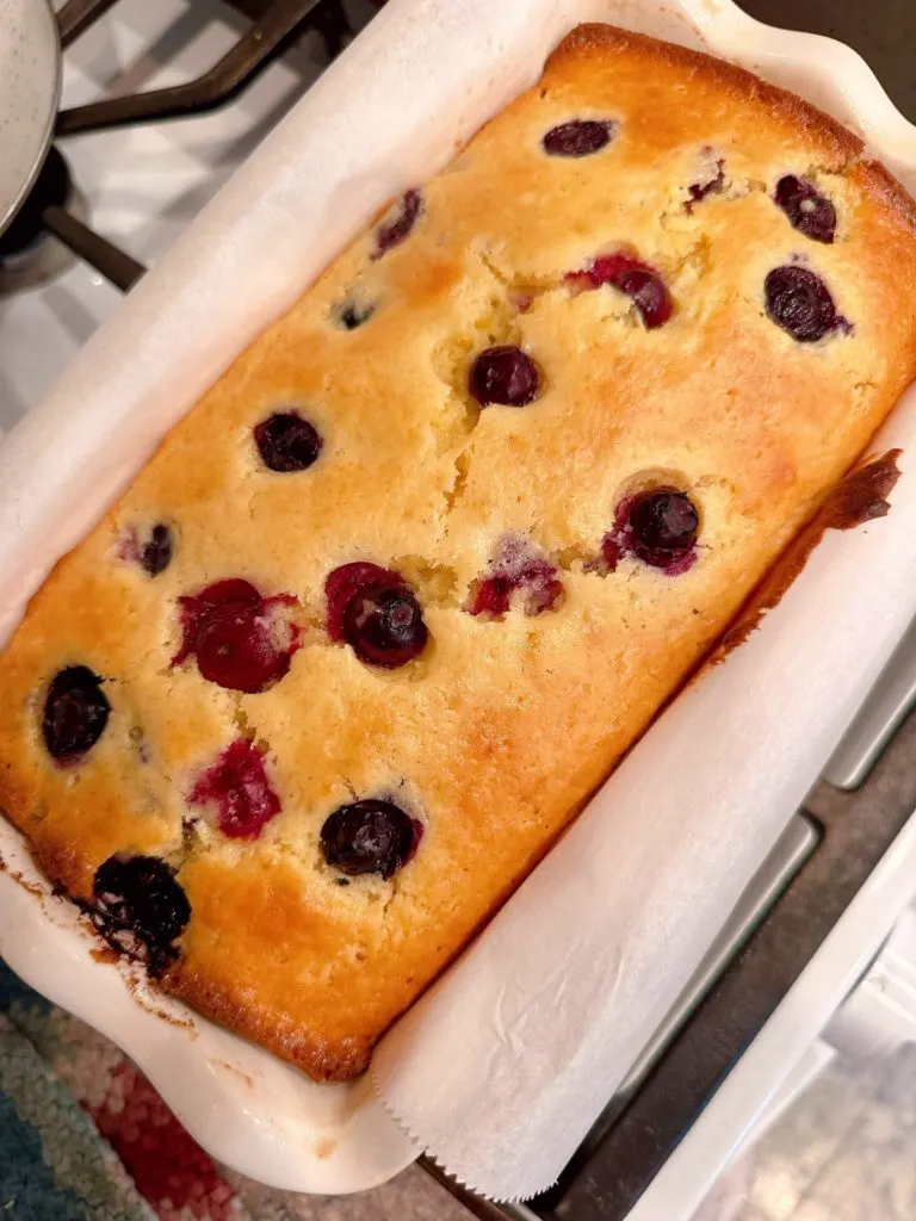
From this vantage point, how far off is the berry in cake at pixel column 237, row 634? 234 mm
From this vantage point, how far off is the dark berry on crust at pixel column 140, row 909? 230 mm
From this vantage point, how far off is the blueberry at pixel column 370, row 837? 226 mm
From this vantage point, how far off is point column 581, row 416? 239 mm
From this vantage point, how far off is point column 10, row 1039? 270 mm
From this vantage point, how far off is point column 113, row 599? 241 mm
